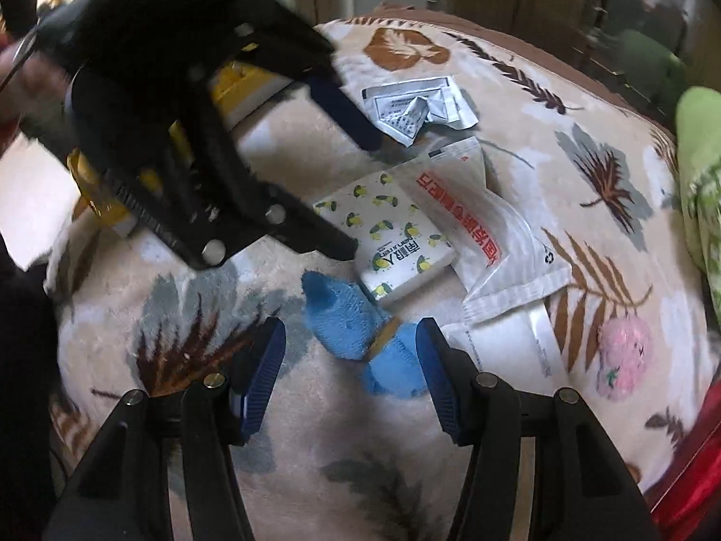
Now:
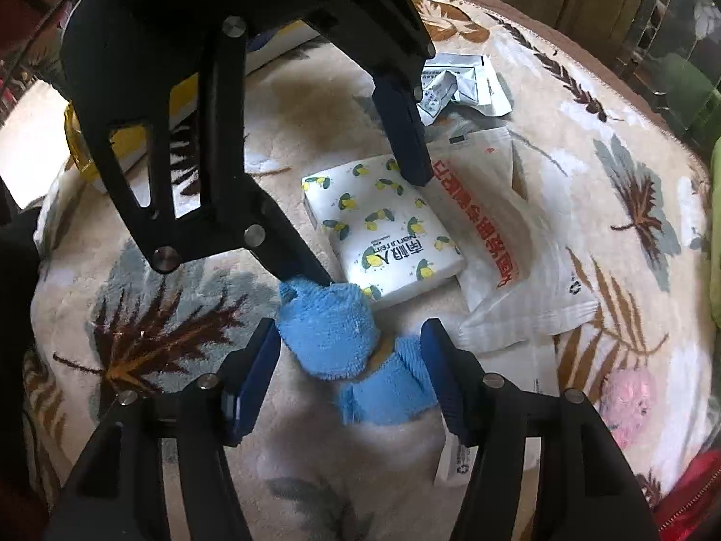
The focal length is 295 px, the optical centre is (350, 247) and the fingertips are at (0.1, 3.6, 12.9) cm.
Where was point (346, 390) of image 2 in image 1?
[367, 372]
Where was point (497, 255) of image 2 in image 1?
[482, 243]
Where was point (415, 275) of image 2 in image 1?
[416, 269]
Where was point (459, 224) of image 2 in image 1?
[447, 222]
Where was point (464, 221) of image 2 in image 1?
[451, 220]
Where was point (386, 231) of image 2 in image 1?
[388, 238]
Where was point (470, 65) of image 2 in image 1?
[437, 88]
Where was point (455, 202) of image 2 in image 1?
[442, 206]
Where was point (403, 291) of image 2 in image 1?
[408, 283]
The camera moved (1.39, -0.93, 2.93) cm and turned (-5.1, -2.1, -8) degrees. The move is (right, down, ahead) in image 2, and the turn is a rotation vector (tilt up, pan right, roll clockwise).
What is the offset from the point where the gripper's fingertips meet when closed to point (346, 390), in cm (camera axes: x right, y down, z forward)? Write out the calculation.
Same point in image 1: (367, 372)
Lens distortion: small
Corrected for the turn = (367, 372) rotated by (5.1, 2.1, 8) degrees = (362, 344)
Shift in y = 344 - 390 = -46 px
Pixels from centre = 344 - 247 = 97 px
Depth = (focal length · move down - pixels from centre · move ahead) / shift = (295 · (-0.93) - 97 · 2.93) / (-46) = (-274.35 - 284.21) / (-46) = -558.56 / (-46) = 12.1 cm
Right of the camera ≈ -0.2 cm
Down from the camera ≈ 6.4 cm
From the fingertips = (right, down, depth) - fingertips = (-0.2, 6.4, 12.1) - (0.1, 3.6, 12.9) = (-0.3, 2.8, -0.8) cm
Between the fingers? no
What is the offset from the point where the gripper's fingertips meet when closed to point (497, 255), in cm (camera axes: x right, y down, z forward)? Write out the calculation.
Same point in image 1: (482, 243)
Lens distortion: small
Corrected for the turn = (482, 243) rotated by (5.1, 2.1, 8) degrees = (497, 236)
Shift in y = 236 - 255 = -19 px
Pixels from centre = 236 - 247 = -11 px
Depth = (focal length · move down - pixels from centre · move ahead) / shift = (295 · (-0.93) - (-11) · 2.93) / (-19) = (-274.35 - (-32.23)) / (-19) = -242.12 / (-19) = 12.7 cm
Right of the camera ≈ 6.9 cm
Down from the camera ≈ 0.4 cm
From the fingertips = (right, down, depth) - fingertips = (6.9, 0.4, 12.7) - (0.1, 3.6, 12.9) = (6.8, -3.2, -0.2) cm
Between the fingers? no
